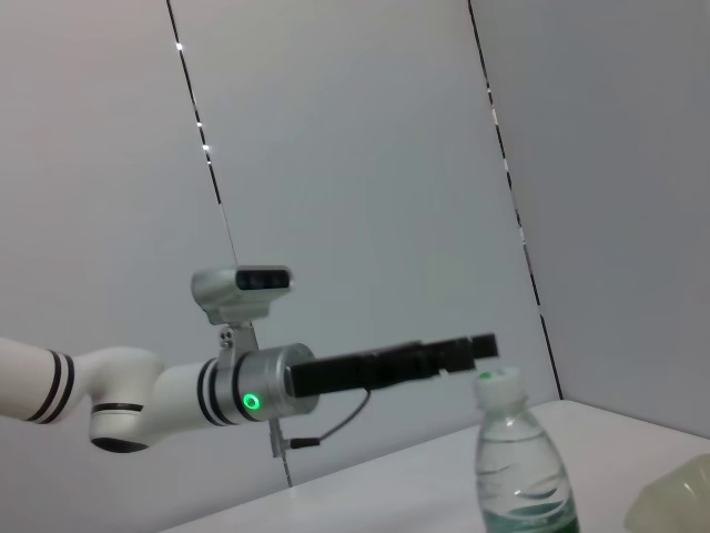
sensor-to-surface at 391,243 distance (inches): 36.3
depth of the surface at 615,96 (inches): 27.9
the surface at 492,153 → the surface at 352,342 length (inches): 13.1
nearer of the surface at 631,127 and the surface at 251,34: surface at 631,127
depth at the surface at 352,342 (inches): 35.9
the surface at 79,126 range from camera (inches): 32.6
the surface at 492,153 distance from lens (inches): 37.7
